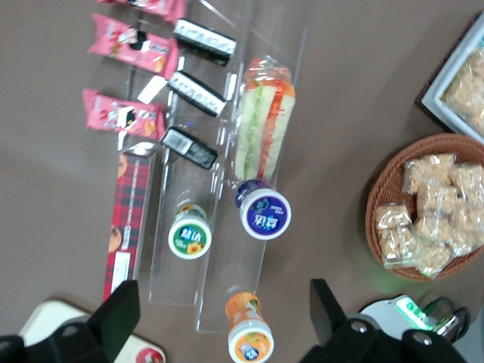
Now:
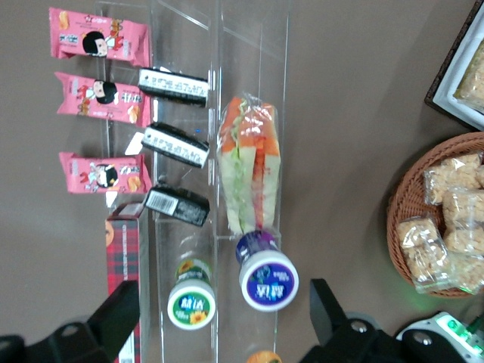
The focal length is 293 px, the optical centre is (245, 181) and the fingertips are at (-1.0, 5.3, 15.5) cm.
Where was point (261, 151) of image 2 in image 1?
[279, 94]
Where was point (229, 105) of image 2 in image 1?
[251, 63]
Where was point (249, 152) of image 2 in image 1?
[270, 92]
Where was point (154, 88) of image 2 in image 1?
[187, 37]
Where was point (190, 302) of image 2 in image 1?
[190, 233]
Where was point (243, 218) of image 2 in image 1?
[249, 162]
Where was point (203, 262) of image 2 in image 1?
[201, 208]
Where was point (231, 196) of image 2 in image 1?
[244, 135]
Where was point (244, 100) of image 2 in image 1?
[266, 60]
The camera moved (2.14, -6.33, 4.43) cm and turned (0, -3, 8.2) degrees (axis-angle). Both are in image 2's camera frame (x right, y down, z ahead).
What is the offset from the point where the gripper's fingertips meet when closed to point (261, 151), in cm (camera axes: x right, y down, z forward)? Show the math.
Match in image 1: (279, 94)
Lens distortion: small
With the camera's turn undone = (279, 94) rotated by (0, 3, -8.2) degrees = (282, 88)
Parallax in y = 88 − 151 = -63 px
Pixels from centre = 88 − 181 = -93 px
Depth = (focal length × move down − pixels from centre × move ahead) ÷ parallax = (293 × (-6.33) − (-93) × 4.43) ÷ (-63) = (-1854.69 − (-411.99)) ÷ (-63) = -1442.7 ÷ (-63) = 22.9 cm
Right of the camera = (x − centre x) × depth ÷ focal length = (261 − 245) × 22.9 ÷ 293 = 1.3 cm
Down from the camera = (y − centre y) × depth ÷ focal length = (151 − 181) × 22.9 ÷ 293 = -2.3 cm
Offset = (right, down, depth) − fingertips = (1.3, -2.3, 22.9) − (-1.0, 5.3, 15.5) = (2.3, -7.6, 7.4) cm
Is that point where the fingertips would close? no
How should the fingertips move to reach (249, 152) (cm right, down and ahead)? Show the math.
Match in image 1: (270, 92)
Lens distortion: small
With the camera's turn undone = (270, 92) rotated by (0, 3, -8.2) degrees = (272, 88)
Parallax in y = 88 − 152 = -64 px
Pixels from centre = 88 − 181 = -93 px
Depth = (focal length × move down − pixels from centre × move ahead) ÷ parallax = (293 × (-6.33) − (-93) × 4.43) ÷ (-64) = (-1854.69 − (-411.99)) ÷ (-64) = -1442.7 ÷ (-64) = 22.5 cm
Right of the camera = (x − centre x) × depth ÷ focal length = (249 − 245) × 22.5 ÷ 293 = 0.3 cm
Down from the camera = (y − centre y) × depth ÷ focal length = (152 − 181) × 22.5 ÷ 293 = -2.2 cm
Offset = (right, down, depth) − fingertips = (0.3, -2.2, 22.5) − (-1.0, 5.3, 15.5) = (1.3, -7.5, 7.0) cm
Is that point where the fingertips would close? no
